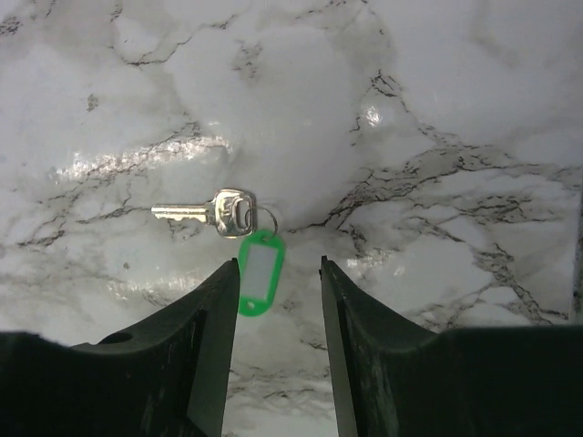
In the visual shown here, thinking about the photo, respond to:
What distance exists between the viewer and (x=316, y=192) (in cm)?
17.2

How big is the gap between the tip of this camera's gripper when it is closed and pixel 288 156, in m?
0.053

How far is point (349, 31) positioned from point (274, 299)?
0.437ft

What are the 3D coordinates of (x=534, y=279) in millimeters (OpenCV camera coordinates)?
(118, 29, 174)

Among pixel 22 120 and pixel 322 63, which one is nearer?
pixel 322 63

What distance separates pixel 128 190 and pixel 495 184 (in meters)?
0.177

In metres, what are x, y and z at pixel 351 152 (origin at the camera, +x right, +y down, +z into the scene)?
(0.026, -0.031, 0.165)

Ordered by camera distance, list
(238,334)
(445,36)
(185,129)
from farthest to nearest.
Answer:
(238,334) > (185,129) > (445,36)

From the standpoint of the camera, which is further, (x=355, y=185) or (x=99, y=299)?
(x=99, y=299)

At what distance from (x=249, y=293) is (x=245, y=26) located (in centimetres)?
12.8

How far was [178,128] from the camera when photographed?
0.555 ft

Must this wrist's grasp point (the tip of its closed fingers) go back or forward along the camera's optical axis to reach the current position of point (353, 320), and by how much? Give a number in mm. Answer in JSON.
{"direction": "back", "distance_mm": 64}

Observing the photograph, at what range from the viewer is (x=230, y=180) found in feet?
0.571

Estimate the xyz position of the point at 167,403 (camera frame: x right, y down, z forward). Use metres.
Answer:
(-0.024, 0.034, 0.067)

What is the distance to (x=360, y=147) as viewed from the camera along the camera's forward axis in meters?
0.164

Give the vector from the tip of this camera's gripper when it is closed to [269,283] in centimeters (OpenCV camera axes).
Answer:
(-0.7, 1.3, 3.9)

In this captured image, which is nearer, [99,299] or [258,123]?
[258,123]

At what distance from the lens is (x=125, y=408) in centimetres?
5.6

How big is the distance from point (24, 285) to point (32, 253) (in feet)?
0.073

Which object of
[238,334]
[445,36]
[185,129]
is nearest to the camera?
[445,36]

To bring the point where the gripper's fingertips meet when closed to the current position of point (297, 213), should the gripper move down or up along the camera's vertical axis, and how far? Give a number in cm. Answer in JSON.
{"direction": "up", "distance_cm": 2.3}

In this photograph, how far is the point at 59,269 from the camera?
0.651 feet

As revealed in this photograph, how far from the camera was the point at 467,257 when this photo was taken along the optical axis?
0.174 meters

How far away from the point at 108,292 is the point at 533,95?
9.12 inches

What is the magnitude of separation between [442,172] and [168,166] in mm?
130

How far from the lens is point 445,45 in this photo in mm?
148

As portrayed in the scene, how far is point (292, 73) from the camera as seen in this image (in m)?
0.157
